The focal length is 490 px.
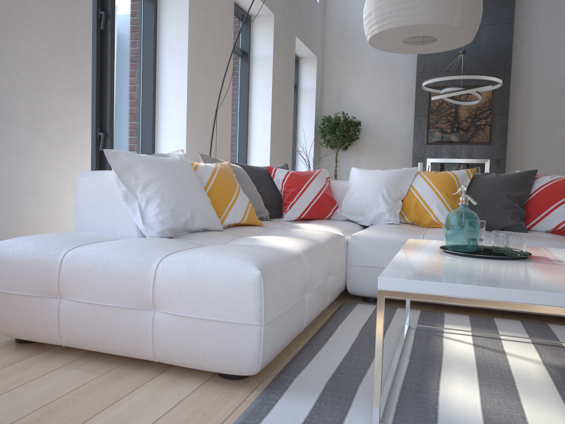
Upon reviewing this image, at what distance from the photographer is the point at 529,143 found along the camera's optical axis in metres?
8.24

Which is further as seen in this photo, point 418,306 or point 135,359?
point 418,306

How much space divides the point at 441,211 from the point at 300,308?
1.63 meters

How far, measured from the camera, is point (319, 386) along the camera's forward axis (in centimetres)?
165

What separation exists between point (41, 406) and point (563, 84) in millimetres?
8875

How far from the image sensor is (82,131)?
3335 mm

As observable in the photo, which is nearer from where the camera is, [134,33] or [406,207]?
[406,207]

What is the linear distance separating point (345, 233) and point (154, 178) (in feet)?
3.98

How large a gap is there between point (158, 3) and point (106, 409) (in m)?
4.16

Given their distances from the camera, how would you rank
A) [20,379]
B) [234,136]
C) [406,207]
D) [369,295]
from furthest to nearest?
[234,136]
[406,207]
[369,295]
[20,379]

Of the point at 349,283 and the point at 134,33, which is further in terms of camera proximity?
the point at 134,33

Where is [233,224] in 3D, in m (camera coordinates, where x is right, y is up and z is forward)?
(-0.28, -0.07, 2.76)

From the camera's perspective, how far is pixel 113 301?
1.75 meters

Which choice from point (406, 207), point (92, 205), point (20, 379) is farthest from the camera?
point (406, 207)

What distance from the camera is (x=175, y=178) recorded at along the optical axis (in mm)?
2347

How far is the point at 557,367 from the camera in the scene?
1902 mm

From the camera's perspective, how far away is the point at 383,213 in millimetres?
3329

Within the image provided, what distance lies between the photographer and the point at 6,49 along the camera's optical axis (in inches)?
108

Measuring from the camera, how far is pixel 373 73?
9013 millimetres

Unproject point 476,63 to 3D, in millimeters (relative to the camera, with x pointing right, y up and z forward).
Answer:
(3238, 2476, 8146)

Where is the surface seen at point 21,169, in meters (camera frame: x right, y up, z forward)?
(-1.53, 0.25, 2.87)

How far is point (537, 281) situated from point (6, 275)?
1.86 meters

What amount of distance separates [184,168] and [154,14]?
9.29 ft
